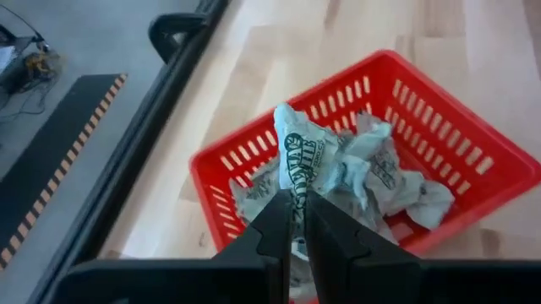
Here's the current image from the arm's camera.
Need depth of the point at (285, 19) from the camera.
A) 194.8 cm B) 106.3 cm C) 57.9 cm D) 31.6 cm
D
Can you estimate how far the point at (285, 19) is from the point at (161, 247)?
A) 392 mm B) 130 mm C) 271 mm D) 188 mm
C
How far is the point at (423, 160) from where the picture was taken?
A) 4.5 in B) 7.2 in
B
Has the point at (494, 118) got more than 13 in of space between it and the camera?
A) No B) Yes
A
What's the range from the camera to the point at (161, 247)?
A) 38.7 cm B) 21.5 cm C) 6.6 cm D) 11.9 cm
B
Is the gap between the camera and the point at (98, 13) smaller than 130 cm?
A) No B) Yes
A
